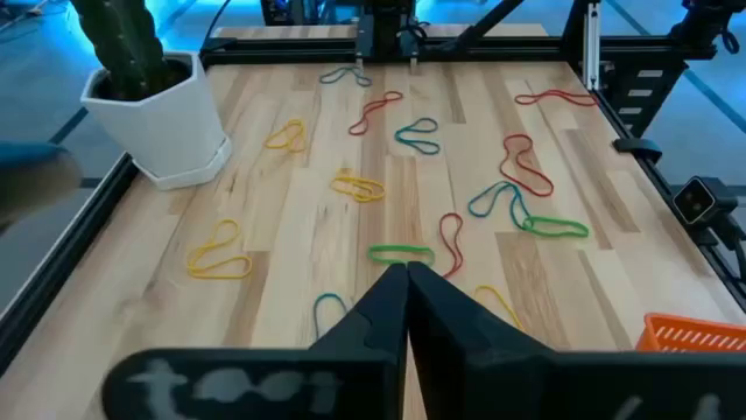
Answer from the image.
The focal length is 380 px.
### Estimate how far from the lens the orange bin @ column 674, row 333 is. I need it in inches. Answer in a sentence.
From the viewpoint of this photo, the orange bin is 12.6 inches away.

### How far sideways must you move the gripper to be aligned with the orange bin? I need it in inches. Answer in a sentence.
The lateral offset of the orange bin from the gripper fingertips is 9.6 inches right.

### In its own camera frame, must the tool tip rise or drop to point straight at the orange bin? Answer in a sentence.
Aiming the end effector at the orange bin requires, in the camera image, a move down.

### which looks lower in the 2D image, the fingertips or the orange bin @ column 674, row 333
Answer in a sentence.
The orange bin @ column 674, row 333 is lower in the 2D image.

